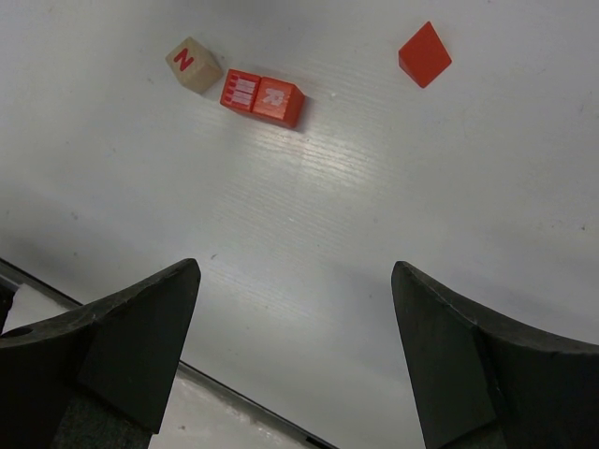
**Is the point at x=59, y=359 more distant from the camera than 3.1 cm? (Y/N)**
Y

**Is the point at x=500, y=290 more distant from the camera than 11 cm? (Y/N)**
Y

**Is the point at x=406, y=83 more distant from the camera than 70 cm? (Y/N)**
N

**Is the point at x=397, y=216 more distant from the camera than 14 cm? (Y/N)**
Y

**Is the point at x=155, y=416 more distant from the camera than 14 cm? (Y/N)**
N

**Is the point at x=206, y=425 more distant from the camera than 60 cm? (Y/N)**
N

